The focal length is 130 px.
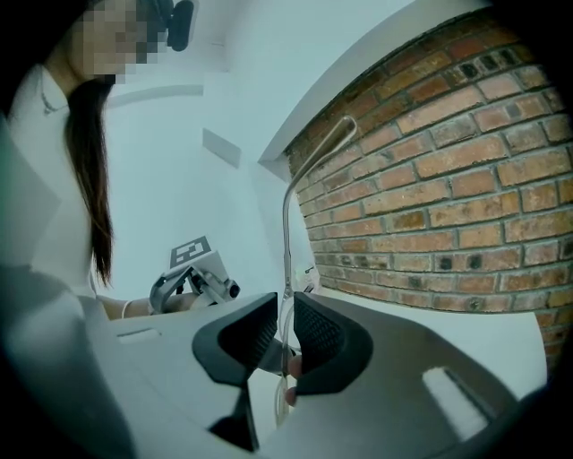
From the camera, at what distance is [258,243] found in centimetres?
58.5

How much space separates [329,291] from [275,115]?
764mm

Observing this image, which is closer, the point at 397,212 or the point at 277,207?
the point at 397,212

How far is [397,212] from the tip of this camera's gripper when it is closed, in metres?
0.378

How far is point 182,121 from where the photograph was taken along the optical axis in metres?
0.491

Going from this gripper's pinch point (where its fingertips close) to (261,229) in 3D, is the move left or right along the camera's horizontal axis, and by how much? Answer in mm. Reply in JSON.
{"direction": "left", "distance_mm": 105}

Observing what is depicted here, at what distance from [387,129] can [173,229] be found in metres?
0.808

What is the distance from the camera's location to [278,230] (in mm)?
622

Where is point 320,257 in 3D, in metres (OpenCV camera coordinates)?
(0.160, 0.144, 0.616)

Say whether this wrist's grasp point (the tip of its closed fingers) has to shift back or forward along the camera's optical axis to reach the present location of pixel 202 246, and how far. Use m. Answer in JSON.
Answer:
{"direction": "forward", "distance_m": 0.053}

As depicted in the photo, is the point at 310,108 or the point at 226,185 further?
the point at 226,185

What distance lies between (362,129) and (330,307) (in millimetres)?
466

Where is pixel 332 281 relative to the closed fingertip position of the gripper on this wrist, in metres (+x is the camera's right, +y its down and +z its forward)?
(0.216, 0.198, 0.471)

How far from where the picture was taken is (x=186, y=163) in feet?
1.643

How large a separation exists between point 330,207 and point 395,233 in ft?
0.810

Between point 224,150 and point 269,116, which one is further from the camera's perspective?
point 224,150

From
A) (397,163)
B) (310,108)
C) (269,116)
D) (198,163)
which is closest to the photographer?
(397,163)

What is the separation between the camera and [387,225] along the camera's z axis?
338 millimetres

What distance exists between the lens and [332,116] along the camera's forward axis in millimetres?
383

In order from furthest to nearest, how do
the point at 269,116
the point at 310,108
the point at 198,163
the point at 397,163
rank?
the point at 198,163
the point at 269,116
the point at 310,108
the point at 397,163

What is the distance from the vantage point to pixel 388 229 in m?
0.337

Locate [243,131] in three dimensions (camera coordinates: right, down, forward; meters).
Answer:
(-0.201, -0.438, 0.527)

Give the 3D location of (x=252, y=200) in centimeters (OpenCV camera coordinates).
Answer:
(-15.8, -12.1, 59.4)

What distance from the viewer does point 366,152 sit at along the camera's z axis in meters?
0.336

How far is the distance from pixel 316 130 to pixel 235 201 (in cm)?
44.9

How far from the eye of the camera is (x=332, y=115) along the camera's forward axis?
0.382 meters

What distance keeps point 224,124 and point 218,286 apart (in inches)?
27.49
